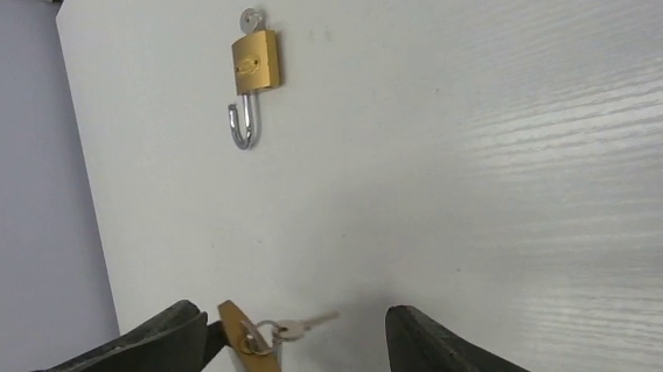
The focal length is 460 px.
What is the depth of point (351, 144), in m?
0.301
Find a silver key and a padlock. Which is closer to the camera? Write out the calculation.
Silver key: at (290, 330), depth ≈ 25.6 cm
Padlock: at (256, 50), depth ≈ 33.5 cm
Depths: 25.6 < 33.5
Closer to the camera: silver key
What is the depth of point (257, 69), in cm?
33.8
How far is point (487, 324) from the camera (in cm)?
24.8
